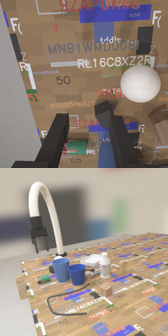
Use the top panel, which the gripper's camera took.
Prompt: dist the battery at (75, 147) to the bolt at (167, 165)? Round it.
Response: About 11 in.

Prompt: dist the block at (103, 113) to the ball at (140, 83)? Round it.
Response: About 4 in.

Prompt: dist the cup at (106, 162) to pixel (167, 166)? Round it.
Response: About 8 in.

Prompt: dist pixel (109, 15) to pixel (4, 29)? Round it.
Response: About 47 in.

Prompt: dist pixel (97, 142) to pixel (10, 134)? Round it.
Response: About 63 in.

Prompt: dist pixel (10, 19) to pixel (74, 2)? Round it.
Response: About 4 in.

